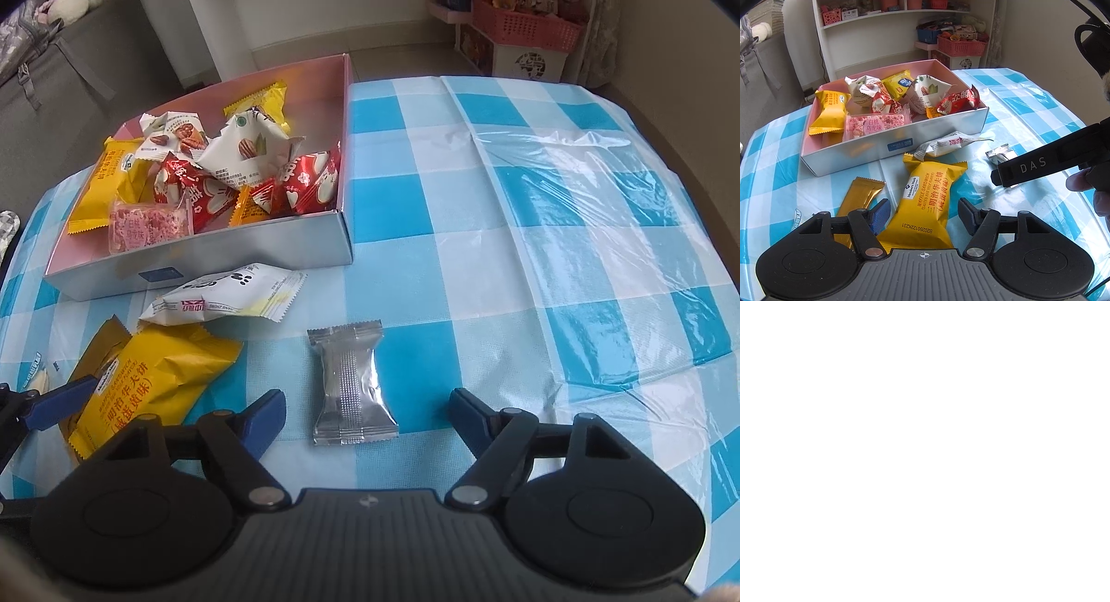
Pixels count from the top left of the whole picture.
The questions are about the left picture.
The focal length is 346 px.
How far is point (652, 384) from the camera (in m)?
0.150
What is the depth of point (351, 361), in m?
0.159
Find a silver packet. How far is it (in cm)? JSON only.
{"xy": [352, 384], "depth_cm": 15.3}
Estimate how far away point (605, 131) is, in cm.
23.7
